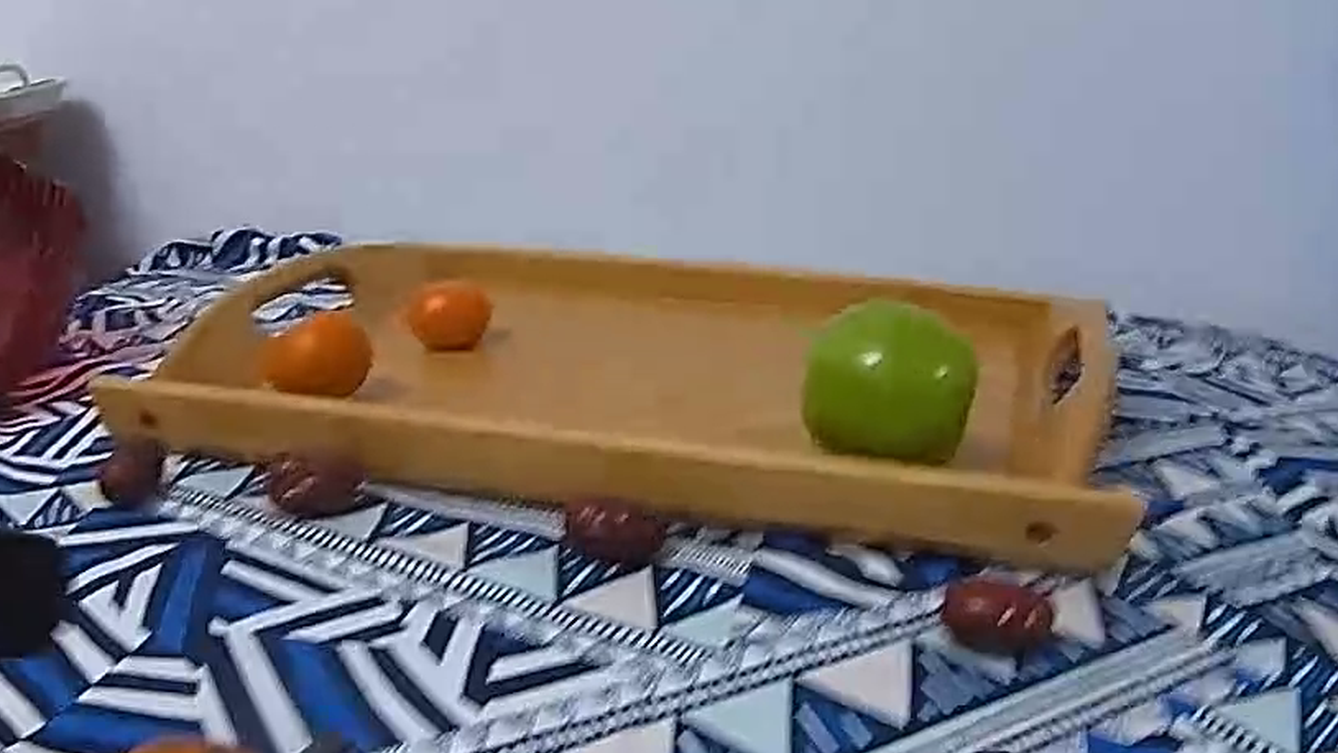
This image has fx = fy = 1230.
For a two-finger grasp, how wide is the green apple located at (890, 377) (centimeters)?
Somewhere near 5.3 cm.

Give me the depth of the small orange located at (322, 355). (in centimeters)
Close to 44.0 cm.

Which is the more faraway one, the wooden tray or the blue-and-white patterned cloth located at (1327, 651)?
Farther: the wooden tray

